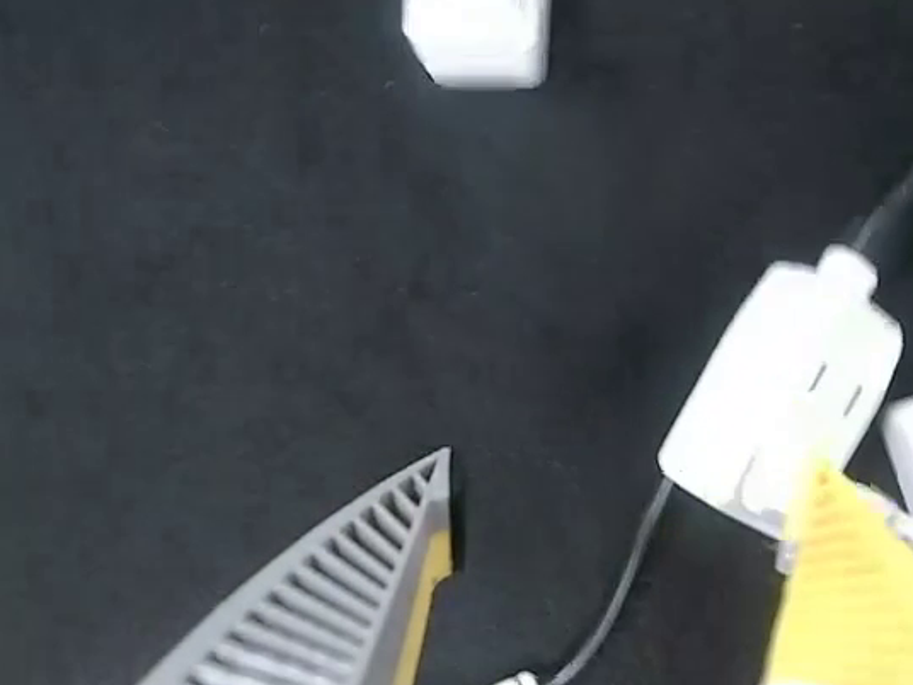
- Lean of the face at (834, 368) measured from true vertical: 64 deg
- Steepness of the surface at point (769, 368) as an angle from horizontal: 27 deg
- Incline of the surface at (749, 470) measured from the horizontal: 4 deg
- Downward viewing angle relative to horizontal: 75 deg
